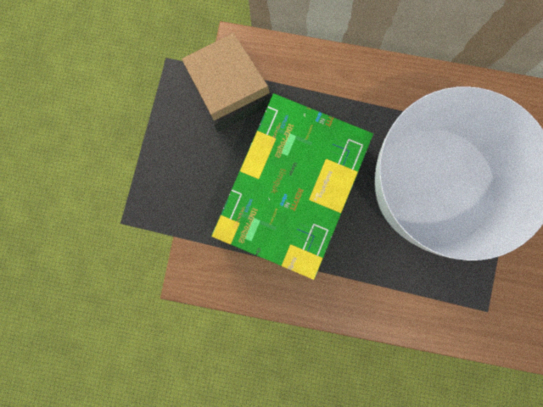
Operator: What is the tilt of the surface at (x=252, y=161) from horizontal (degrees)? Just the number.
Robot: 0
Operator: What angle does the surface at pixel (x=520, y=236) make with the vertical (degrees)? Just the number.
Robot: 5
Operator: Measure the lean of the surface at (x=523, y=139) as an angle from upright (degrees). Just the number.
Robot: 7
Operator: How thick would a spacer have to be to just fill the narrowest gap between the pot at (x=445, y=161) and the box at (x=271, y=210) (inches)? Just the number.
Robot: 0.8
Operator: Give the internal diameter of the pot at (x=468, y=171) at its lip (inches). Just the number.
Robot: 9.9
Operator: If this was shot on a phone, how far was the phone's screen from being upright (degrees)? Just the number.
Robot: 83
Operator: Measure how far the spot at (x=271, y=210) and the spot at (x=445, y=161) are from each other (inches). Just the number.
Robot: 13.0
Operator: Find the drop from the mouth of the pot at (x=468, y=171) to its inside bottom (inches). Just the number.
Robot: 5.8
